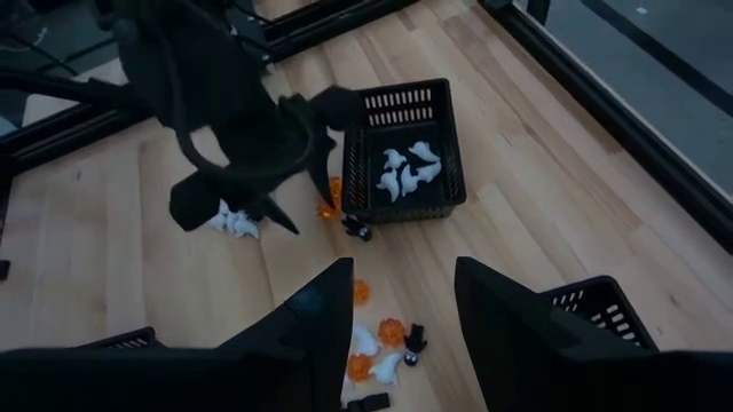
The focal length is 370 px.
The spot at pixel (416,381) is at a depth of 31 centimeters.
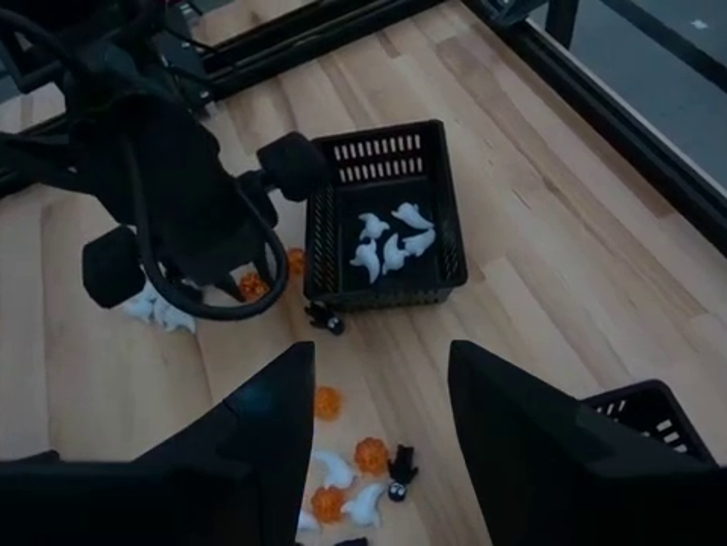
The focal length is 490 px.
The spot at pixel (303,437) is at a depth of 9 centimeters.
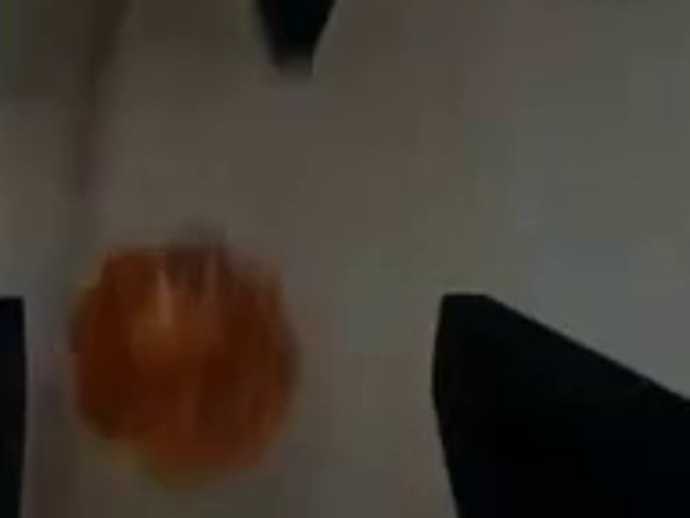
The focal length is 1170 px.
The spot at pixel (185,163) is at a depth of 13 centimeters.
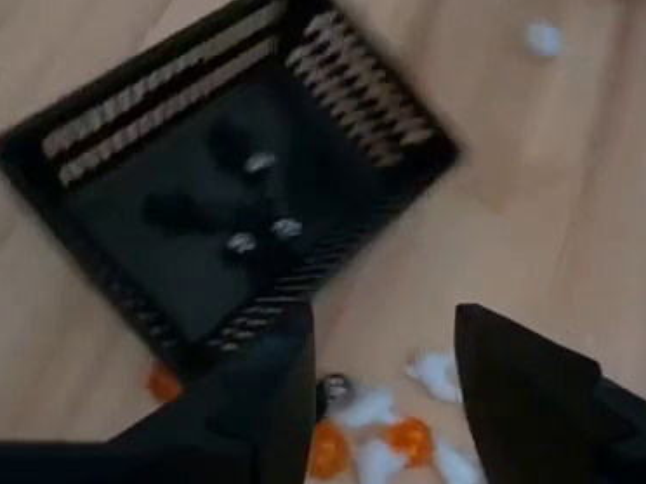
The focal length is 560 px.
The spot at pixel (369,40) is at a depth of 25 centimeters.
